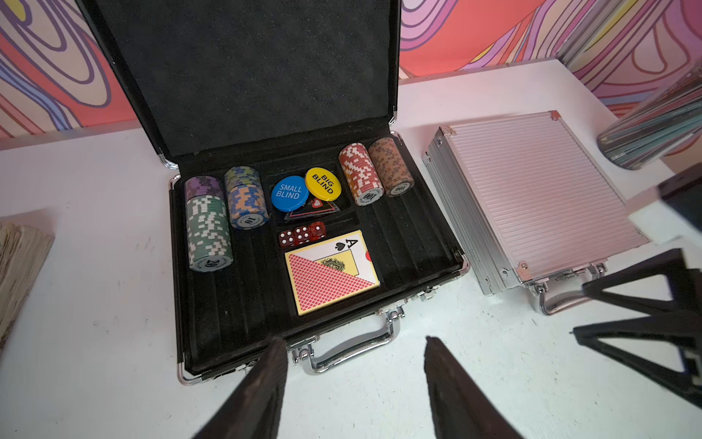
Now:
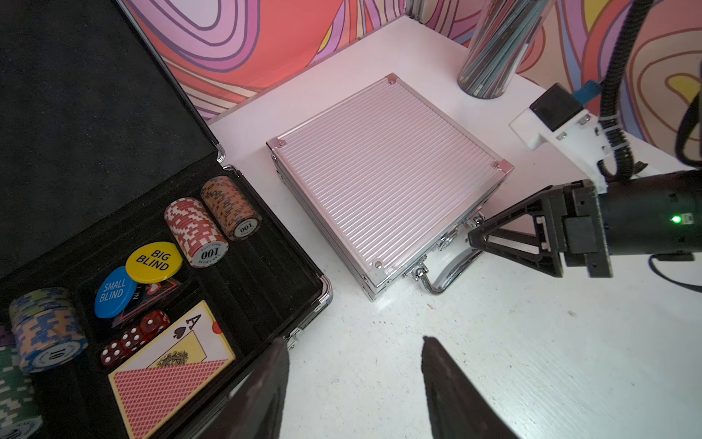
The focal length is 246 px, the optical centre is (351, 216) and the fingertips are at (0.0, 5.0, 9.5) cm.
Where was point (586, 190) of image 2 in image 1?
out of view
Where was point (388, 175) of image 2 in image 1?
[542, 197]
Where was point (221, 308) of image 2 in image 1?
[367, 242]
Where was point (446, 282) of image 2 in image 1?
[552, 309]
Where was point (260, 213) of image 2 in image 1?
[414, 181]
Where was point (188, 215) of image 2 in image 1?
[364, 159]
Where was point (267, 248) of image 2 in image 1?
[407, 212]
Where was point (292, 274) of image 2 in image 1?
[426, 242]
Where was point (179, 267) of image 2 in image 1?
[337, 196]
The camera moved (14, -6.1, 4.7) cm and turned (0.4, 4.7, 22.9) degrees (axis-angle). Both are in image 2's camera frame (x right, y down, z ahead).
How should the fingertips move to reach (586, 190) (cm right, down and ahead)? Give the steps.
In image 1: out of view, so can't triangulate
Depth ≈ 18.3 cm
Right of the camera = (x - centre x) * depth / focal length = (586 - 351) * 18.3 / 246 = 17.5 cm
Down from the camera = (y - centre y) * depth / focal length = (190 - 216) * 18.3 / 246 = -1.9 cm
From the fingertips = (right, down, depth) - fingertips = (17.5, -1.9, 18.3) - (0.0, 5.0, 9.5) = (17.5, -6.9, 8.8) cm
If I closed now, would that point be between the fingertips? no
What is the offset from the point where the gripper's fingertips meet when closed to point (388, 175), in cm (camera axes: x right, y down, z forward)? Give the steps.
In image 1: (542, 197)
Lens distortion: small
Corrected for the turn = (542, 197) rotated by (-0.4, -4.7, -22.9) degrees = (491, 135)
Parallax in x = 491 - 388 = 103 px
Pixels from centre = 491 - 351 = 140 px
Depth = (focal length * move right - pixels from centre * move ahead) / parallax = (246 * 14 - 140 * 4.7) / 103 = (3444 - 658) / 103 = 2786 / 103 = 27.0 cm
Right of the camera ≈ 4.1 cm
Down from the camera ≈ -4.1 cm
From the fingertips = (right, down, depth) - fingertips = (4.1, -4.1, 27.0) - (0.0, 5.0, 9.5) = (4.1, -9.1, 17.5) cm
If I closed now, would that point be between the fingertips? no
